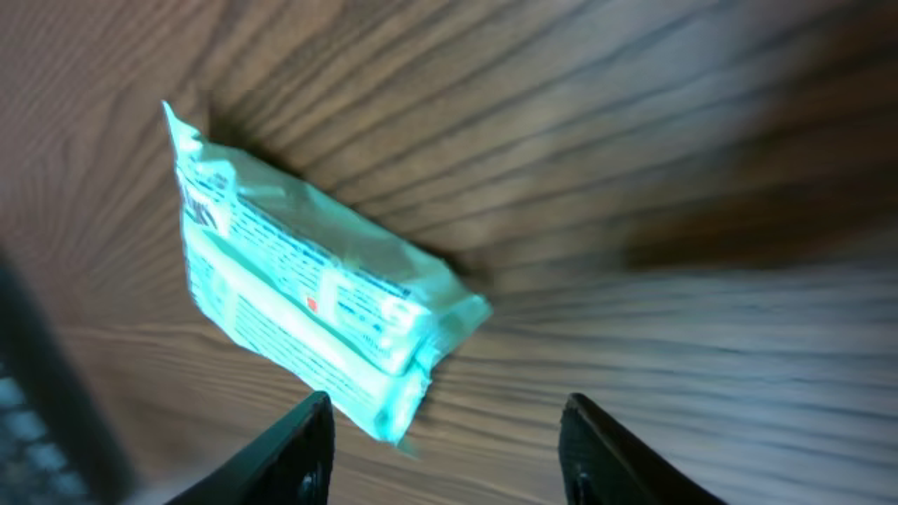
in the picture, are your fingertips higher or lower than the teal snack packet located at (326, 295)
lower

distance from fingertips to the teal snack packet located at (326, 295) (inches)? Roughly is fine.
2 in

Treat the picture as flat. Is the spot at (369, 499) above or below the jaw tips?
below

